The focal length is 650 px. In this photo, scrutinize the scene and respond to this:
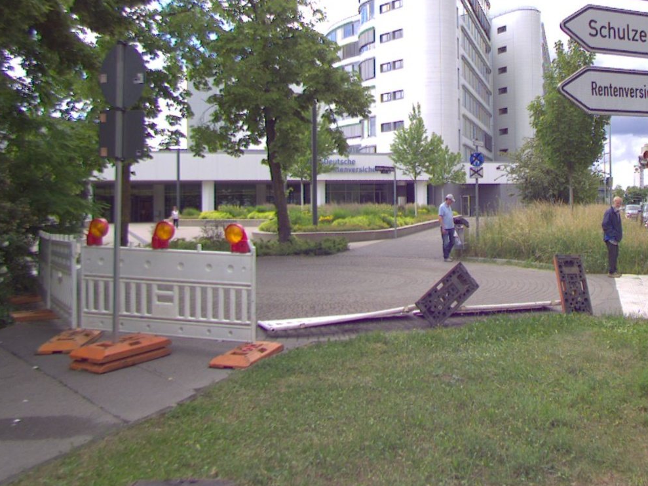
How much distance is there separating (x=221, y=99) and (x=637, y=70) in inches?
725

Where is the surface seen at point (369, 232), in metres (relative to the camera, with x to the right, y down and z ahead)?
(1.88, -0.40, 26.34)

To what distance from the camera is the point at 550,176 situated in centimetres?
3873

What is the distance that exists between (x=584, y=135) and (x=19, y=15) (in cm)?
1859

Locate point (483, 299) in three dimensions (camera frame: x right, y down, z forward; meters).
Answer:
(2.50, 0.86, 10.04)

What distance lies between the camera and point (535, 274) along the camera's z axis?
44.0 ft

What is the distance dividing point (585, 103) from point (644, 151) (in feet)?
23.2

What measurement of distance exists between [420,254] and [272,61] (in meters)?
7.05

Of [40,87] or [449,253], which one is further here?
[449,253]

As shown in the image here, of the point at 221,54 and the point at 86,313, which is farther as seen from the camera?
the point at 221,54

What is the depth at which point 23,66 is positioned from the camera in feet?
40.6

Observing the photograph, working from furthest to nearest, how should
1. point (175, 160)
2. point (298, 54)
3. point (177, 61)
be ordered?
point (175, 160) > point (177, 61) > point (298, 54)

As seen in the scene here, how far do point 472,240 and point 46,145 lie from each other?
11.2m

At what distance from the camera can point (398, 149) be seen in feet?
124

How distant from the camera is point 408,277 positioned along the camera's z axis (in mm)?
13467

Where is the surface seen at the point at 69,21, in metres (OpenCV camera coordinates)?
(-3.56, -3.04, 9.64)

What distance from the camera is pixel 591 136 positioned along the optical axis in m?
22.6

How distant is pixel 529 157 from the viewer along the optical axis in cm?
4107

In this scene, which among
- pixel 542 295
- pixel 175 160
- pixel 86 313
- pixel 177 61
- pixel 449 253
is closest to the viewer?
pixel 86 313

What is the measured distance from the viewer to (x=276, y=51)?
19.9 metres

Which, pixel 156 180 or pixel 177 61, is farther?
pixel 156 180

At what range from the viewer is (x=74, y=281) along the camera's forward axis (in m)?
7.76

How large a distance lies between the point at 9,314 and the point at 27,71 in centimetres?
549
